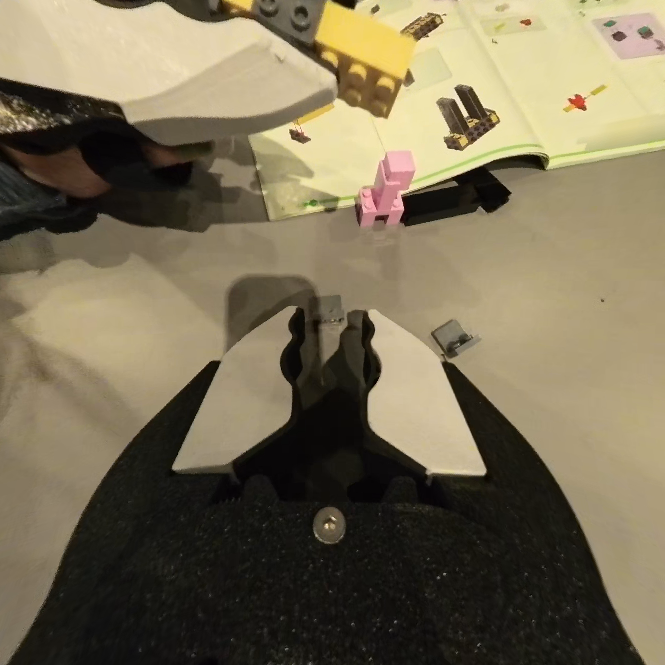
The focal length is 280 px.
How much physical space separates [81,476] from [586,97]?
1.304 feet

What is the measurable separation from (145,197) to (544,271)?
0.24 metres

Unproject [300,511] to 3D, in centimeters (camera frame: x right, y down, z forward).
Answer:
(-0.6, 3.3, 5.1)

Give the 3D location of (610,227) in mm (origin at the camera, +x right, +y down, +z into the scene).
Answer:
(180, -68, 181)

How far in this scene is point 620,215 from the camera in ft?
0.60

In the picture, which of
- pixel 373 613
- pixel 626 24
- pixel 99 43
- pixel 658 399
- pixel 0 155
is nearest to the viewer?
pixel 373 613

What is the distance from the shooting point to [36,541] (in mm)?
118

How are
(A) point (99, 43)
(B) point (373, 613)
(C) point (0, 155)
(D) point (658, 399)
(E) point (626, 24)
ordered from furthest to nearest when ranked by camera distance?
(E) point (626, 24) > (D) point (658, 399) > (C) point (0, 155) > (A) point (99, 43) > (B) point (373, 613)

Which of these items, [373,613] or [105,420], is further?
[105,420]

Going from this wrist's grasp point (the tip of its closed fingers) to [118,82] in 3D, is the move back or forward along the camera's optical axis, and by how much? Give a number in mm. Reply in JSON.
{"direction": "back", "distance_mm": 73}

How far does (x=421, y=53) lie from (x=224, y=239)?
19.5 cm

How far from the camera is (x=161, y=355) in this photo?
14.2 cm

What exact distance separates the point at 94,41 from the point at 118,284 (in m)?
0.11

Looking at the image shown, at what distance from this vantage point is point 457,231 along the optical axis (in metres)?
0.17

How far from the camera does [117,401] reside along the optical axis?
0.443ft

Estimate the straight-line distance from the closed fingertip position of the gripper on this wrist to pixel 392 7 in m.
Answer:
0.25

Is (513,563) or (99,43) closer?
(513,563)

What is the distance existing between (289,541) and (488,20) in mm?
369

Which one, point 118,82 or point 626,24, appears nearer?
point 118,82

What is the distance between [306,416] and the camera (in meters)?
0.14

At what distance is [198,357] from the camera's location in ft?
0.47

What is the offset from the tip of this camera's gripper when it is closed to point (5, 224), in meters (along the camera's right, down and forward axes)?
(-0.181, -0.050, 0.010)

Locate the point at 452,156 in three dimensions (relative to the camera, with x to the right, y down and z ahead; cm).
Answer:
(7.5, -11.1, 17.5)

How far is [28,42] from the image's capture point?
70mm

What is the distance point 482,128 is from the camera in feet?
0.58

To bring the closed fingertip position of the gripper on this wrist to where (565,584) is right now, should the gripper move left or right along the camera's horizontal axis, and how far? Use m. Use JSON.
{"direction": "right", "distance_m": 0.038}

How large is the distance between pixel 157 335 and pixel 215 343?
0.03 metres
